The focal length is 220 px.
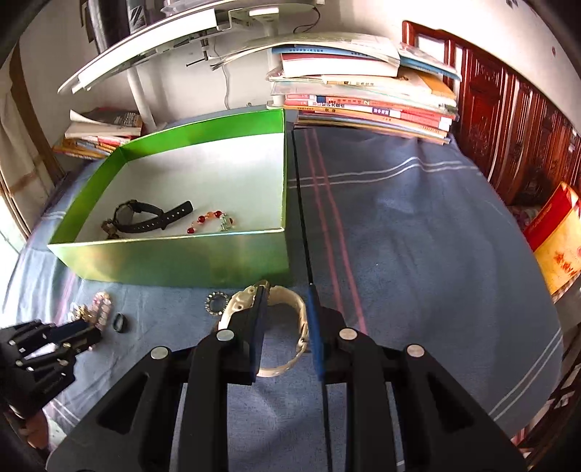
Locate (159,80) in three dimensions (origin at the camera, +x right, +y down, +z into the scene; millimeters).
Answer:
(-339, -415, 414)

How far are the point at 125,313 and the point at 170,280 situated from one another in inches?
2.80

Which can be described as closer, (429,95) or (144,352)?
(144,352)

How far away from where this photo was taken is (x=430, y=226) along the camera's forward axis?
0.681 feet

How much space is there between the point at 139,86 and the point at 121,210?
0.389 metres

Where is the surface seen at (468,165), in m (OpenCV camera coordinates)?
(0.314, -0.123, 0.278)

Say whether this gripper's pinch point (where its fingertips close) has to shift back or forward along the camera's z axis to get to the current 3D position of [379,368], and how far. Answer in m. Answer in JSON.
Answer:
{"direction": "back", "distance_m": 0.072}

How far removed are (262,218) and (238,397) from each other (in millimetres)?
171

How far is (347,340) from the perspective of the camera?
7.4 centimetres

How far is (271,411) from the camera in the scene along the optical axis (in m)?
0.121

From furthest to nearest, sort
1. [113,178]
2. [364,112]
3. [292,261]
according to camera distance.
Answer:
[364,112], [113,178], [292,261]

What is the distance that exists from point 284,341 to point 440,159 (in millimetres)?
343

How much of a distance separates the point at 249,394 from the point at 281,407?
0.081ft

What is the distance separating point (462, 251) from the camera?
183mm

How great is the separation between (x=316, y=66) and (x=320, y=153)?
0.129 metres

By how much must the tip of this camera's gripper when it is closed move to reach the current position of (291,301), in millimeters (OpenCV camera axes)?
(2, 11, 29)

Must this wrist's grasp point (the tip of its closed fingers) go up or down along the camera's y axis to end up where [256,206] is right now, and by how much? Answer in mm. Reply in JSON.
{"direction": "up", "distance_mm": 70}

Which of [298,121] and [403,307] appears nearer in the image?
[403,307]

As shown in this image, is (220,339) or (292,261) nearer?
(220,339)

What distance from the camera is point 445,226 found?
20.6 cm

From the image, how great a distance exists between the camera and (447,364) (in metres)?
0.122

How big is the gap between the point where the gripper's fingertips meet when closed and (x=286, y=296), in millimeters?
30

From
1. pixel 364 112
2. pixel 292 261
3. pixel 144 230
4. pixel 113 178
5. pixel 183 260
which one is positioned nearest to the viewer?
pixel 183 260

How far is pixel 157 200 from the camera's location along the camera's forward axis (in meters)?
0.271

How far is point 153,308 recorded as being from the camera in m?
0.178

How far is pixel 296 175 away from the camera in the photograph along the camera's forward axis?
0.274 metres

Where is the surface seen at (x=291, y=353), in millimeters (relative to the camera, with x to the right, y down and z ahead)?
(3, 86, 149)
